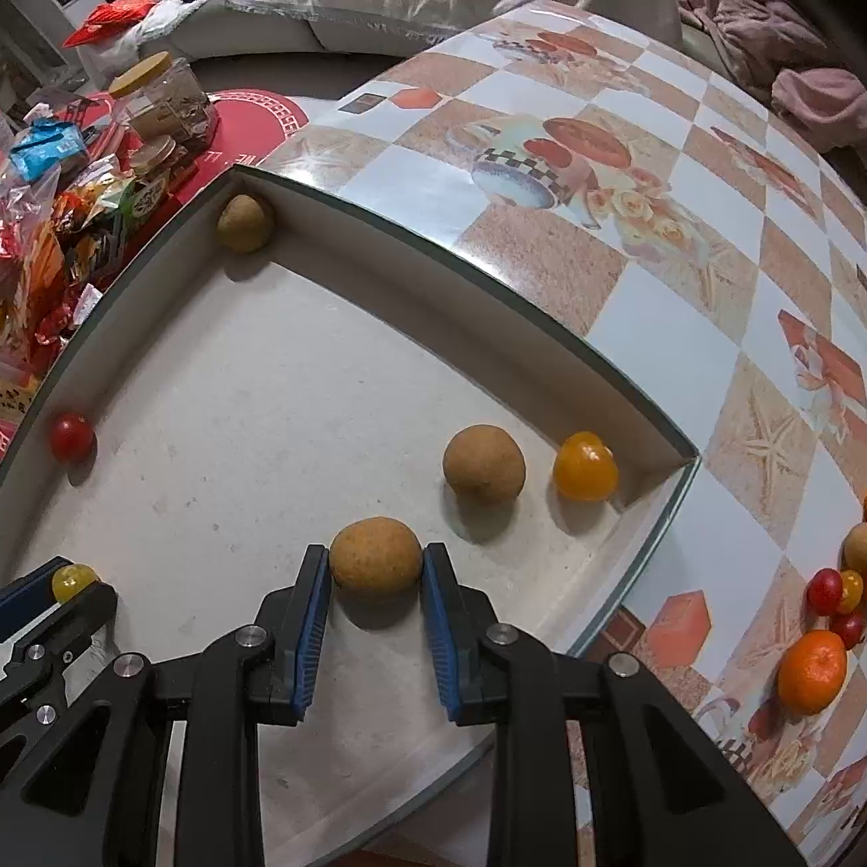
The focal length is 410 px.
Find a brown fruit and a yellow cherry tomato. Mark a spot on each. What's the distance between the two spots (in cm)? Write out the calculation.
Brown fruit: at (481, 459), depth ~ 11.1 cm
Yellow cherry tomato: at (585, 467), depth ~ 11.1 cm
Offset in the image plane ~ 3.3 cm
Depth offset = 11.1 - 11.1 = 0.0 cm
Distance = sqrt(offset in the image plane**2 + depth offset**2) = sqrt(3.3**2 + 0.0**2) = 3.3 cm
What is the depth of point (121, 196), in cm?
35.4
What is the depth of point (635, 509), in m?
0.113
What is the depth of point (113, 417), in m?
0.160
